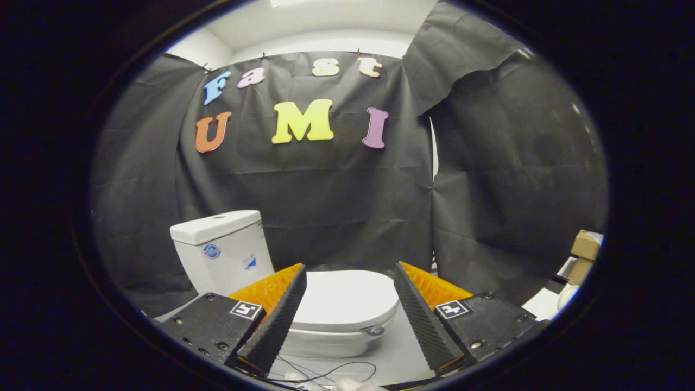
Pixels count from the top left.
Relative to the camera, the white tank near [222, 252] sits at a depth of 35 cm.
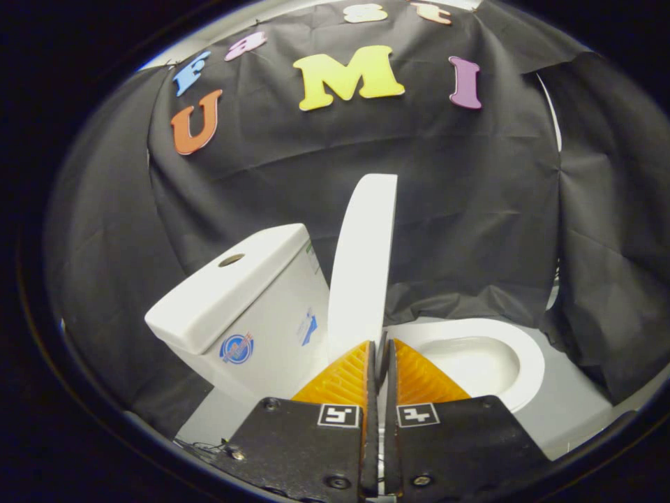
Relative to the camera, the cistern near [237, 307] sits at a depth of 24 cm.
